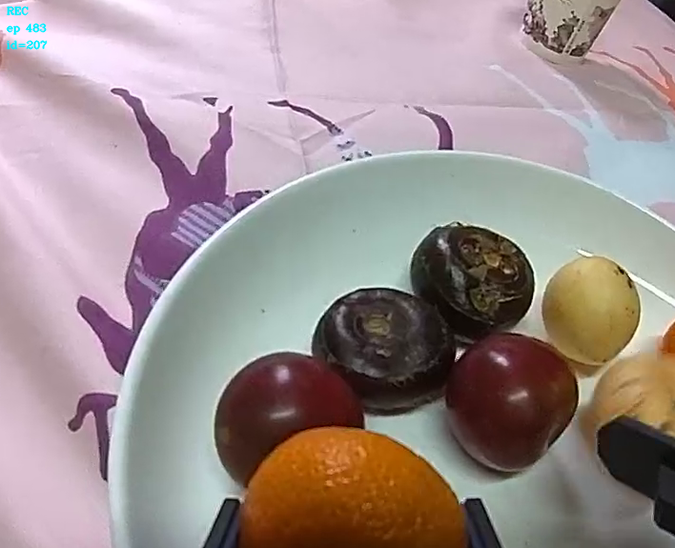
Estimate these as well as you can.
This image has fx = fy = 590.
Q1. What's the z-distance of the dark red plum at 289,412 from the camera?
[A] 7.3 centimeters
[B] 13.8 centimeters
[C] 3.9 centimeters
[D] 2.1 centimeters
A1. B

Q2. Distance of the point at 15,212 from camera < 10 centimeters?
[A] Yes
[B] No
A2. B

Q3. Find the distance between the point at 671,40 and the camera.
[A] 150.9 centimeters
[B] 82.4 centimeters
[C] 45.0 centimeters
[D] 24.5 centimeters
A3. C

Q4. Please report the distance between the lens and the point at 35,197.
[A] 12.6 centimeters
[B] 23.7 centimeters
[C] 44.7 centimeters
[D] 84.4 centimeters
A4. B

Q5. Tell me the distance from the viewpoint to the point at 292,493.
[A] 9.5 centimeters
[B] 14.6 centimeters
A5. A

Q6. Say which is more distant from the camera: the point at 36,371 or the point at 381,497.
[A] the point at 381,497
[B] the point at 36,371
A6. B

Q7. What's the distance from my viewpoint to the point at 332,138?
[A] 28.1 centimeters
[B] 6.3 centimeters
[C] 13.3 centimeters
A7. A

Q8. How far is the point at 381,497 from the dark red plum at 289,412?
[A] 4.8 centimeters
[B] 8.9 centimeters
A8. A

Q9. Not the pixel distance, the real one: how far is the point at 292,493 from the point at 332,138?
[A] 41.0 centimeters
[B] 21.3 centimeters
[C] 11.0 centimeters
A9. B

